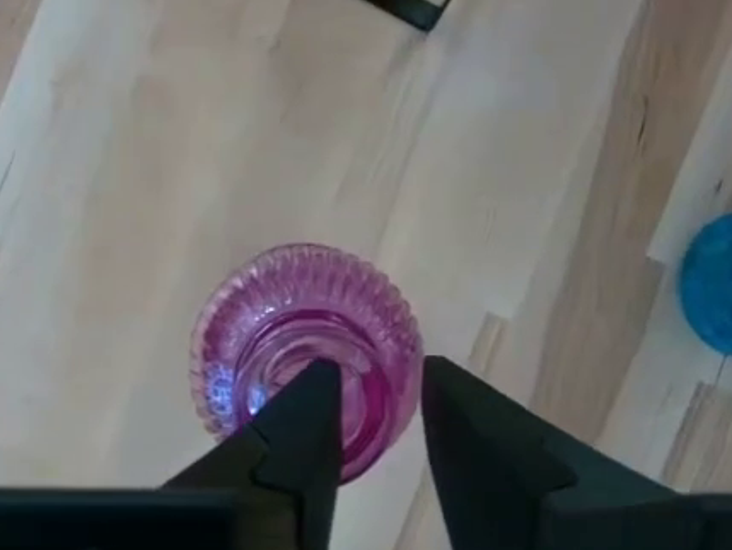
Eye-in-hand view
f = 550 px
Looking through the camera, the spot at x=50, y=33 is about 7.9 in away.
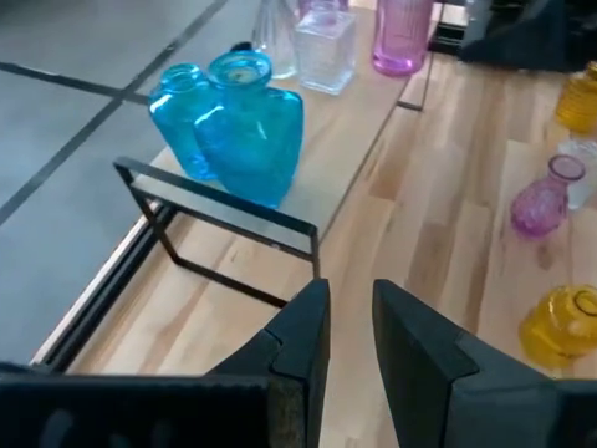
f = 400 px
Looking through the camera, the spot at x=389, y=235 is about 20.2 in away.
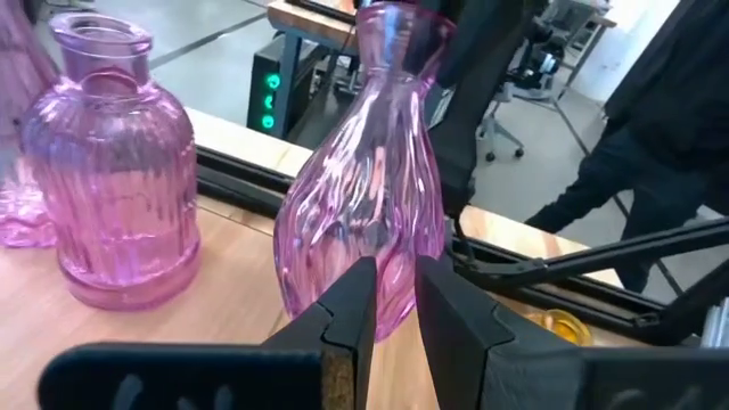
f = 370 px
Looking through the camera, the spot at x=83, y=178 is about 5.6 in away.
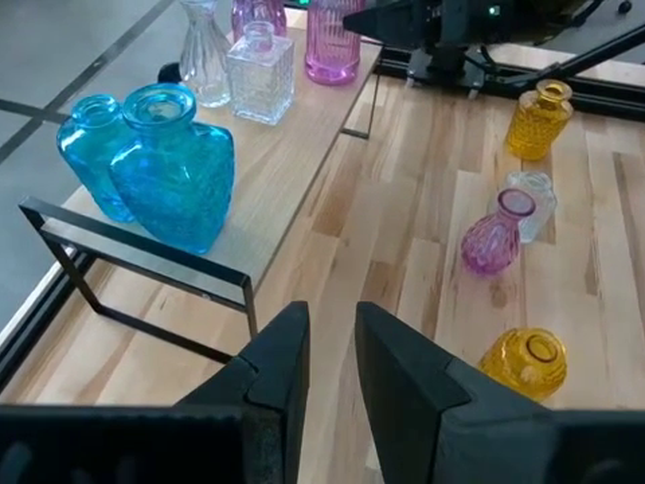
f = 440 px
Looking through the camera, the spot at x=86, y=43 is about 93.4 in away.
